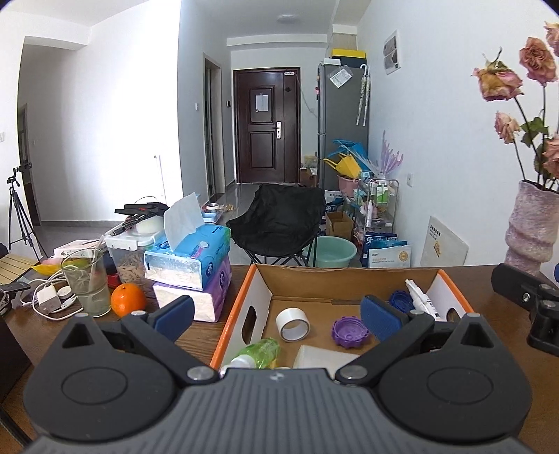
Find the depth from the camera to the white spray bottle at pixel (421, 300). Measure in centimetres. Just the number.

36.1

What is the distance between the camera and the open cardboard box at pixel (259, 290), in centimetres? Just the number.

40.1

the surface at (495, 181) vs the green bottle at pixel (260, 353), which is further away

surface at (495, 181)

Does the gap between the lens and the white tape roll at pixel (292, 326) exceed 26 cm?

Yes.

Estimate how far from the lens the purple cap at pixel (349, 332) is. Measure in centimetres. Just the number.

34.3

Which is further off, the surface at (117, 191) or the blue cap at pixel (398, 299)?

surface at (117, 191)

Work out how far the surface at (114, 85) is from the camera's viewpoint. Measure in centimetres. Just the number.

210.0

